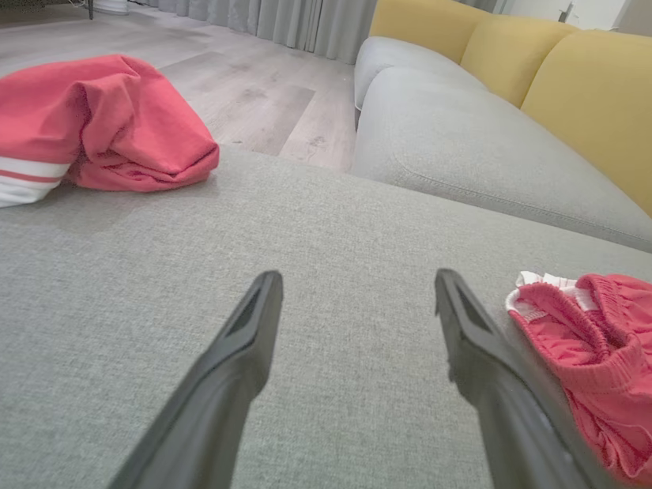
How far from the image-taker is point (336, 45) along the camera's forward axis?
342.2 centimetres

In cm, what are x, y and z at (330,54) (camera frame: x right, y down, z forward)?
(4.9, -170.7, 347.0)

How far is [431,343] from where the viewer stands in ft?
0.73

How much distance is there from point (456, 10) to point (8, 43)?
2446 millimetres

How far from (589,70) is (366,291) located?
4.252 feet

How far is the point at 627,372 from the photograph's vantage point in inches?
7.01

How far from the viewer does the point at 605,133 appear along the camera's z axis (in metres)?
0.96

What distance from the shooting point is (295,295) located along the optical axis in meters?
0.23

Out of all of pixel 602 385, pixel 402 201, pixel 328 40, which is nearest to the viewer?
pixel 602 385

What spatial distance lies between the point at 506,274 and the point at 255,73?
2.35m

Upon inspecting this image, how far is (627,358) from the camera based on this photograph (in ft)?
0.59

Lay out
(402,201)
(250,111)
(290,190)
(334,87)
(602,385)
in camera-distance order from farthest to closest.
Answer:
(334,87)
(250,111)
(402,201)
(290,190)
(602,385)

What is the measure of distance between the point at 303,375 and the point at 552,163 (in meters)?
0.73

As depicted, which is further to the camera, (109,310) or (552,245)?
(552,245)

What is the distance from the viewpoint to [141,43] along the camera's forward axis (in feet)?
7.50

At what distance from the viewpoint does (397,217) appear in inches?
13.84

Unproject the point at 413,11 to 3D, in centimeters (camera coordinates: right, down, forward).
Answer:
(58.7, -155.9, 253.3)

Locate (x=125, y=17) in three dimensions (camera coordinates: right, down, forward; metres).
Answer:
(-1.415, -1.606, 2.806)

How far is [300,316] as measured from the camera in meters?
0.22

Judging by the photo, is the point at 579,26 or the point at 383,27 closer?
the point at 579,26

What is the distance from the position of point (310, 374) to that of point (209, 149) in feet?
0.66

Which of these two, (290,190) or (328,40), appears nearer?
(290,190)

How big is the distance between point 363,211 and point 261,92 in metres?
1.87
